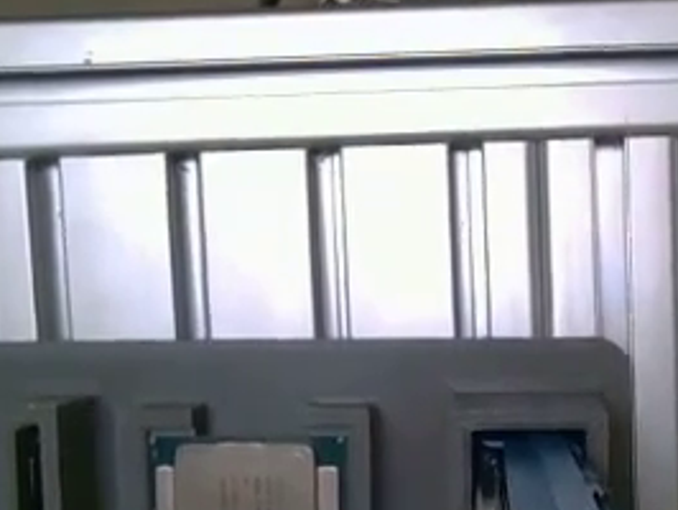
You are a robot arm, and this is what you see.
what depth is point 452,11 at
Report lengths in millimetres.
289
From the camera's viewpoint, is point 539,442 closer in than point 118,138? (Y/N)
Y.
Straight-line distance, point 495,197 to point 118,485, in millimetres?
131
